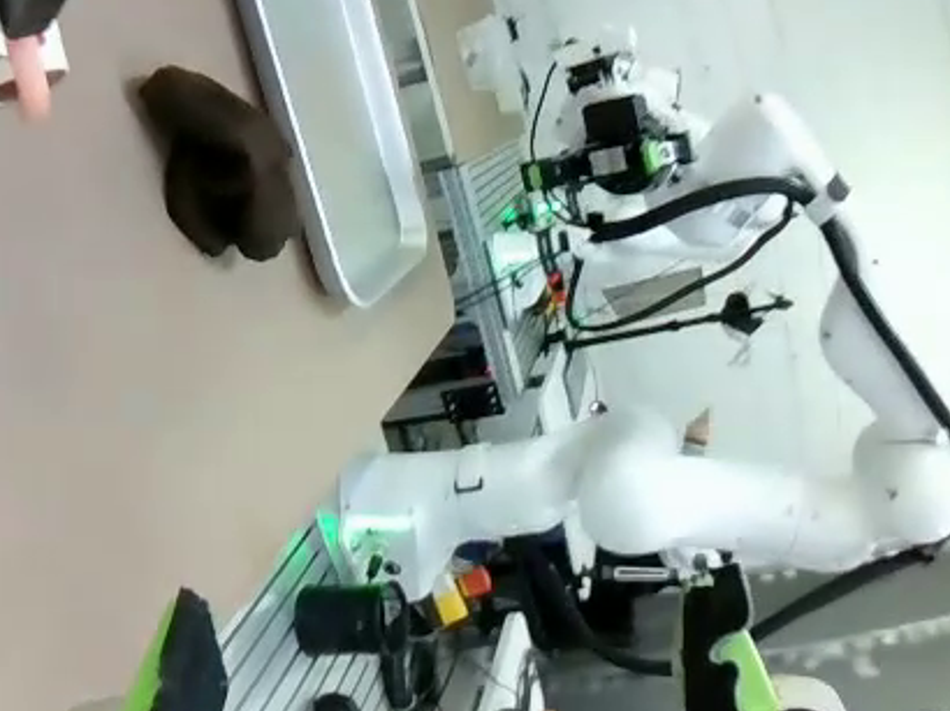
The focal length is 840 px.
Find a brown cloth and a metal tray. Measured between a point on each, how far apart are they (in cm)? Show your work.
Brown cloth: pixel (228, 186), depth ≈ 52.3 cm
Metal tray: pixel (311, 24), depth ≈ 78.8 cm
Gap across the image ≈ 21.0 cm
Depth gap = 78.8 − 52.3 = 26.5 cm
Total distance = √(gap across the image² + depth gap²) = √(21.0² + 26.5²) = 33.8 cm
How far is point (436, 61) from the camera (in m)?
2.007
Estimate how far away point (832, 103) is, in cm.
309.3
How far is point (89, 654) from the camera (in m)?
0.382
